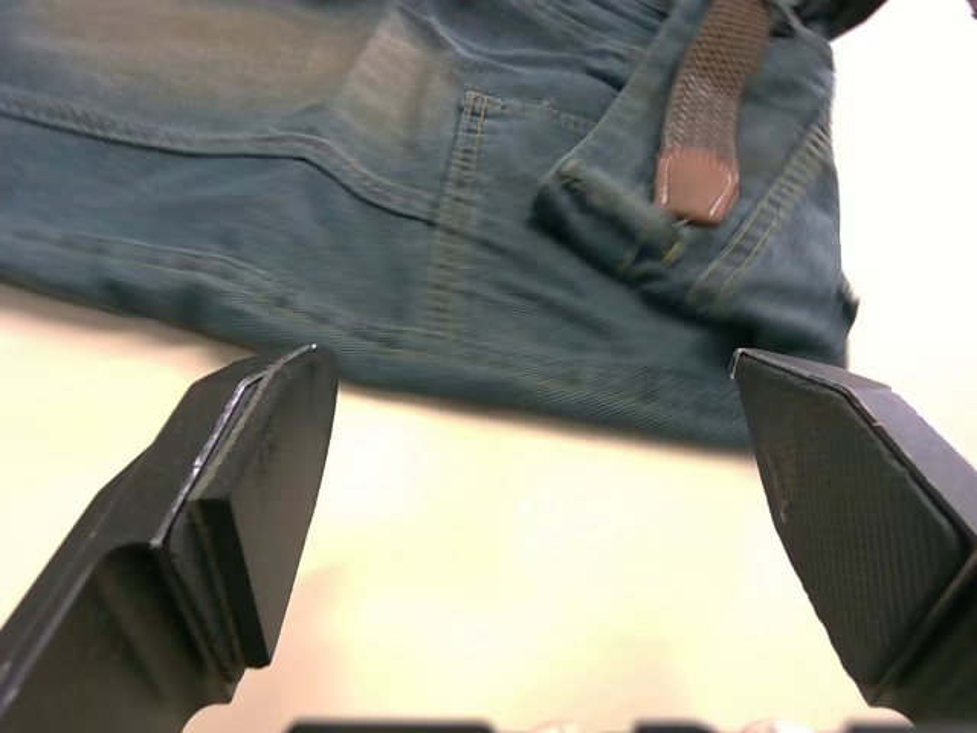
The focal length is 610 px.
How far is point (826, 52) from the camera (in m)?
0.307
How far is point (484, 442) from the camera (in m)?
0.160
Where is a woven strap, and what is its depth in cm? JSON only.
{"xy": [696, 182], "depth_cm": 22.9}
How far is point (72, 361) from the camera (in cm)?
14.9
